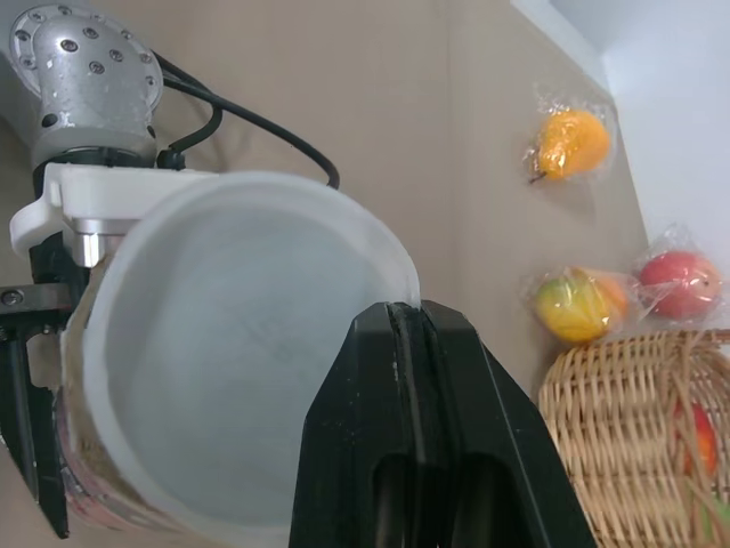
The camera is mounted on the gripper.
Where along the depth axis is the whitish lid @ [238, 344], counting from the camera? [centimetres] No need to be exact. 10 centimetres
